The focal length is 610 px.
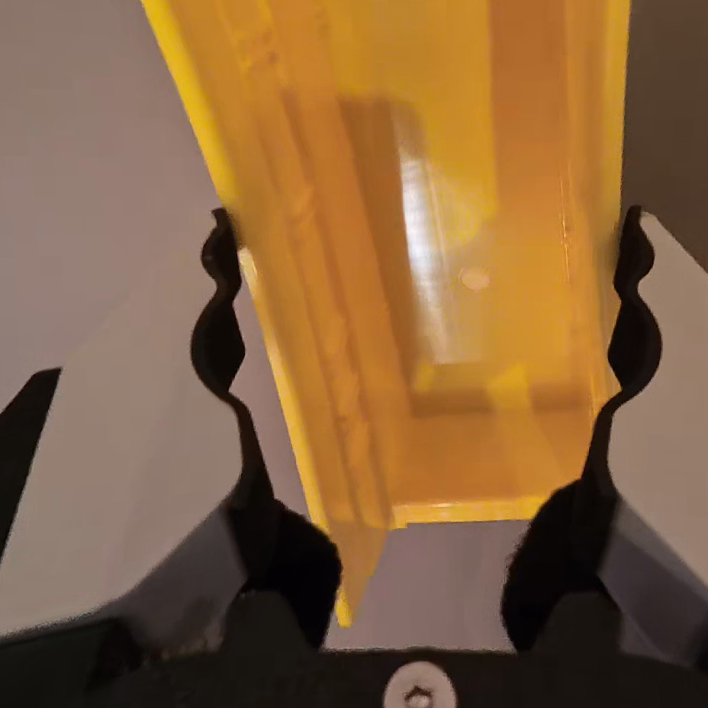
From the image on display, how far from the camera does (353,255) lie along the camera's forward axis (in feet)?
0.696

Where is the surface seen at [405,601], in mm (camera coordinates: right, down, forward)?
(34, 140, 380)

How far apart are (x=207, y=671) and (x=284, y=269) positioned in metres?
0.115

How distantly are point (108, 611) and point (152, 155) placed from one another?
0.711 feet

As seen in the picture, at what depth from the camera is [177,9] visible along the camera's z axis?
12.0cm

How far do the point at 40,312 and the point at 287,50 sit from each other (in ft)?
0.656

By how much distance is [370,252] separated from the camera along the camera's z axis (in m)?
0.233

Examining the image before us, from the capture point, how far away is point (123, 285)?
11.36 inches

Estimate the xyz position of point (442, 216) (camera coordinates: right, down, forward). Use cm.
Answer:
(3.4, -5.3, 22.5)

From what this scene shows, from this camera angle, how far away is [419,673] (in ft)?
0.183

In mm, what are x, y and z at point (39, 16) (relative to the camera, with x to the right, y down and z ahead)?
(-113, -124, 225)

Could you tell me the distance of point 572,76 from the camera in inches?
4.99

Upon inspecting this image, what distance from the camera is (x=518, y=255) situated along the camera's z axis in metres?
0.228

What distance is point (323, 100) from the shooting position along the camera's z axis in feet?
0.619

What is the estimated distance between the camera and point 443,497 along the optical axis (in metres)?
0.250
